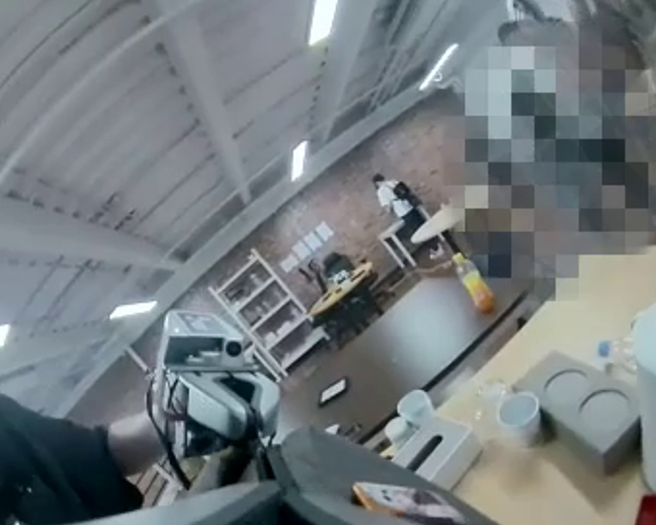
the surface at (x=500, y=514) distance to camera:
34cm.
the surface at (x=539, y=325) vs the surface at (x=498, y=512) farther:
The surface at (x=539, y=325).
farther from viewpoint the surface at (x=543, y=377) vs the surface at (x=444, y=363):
The surface at (x=444, y=363).
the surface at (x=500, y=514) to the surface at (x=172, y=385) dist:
54cm.
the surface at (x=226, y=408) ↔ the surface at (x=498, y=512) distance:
50cm.
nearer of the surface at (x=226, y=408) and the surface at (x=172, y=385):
The surface at (x=226, y=408).
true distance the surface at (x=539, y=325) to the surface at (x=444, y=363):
30cm.
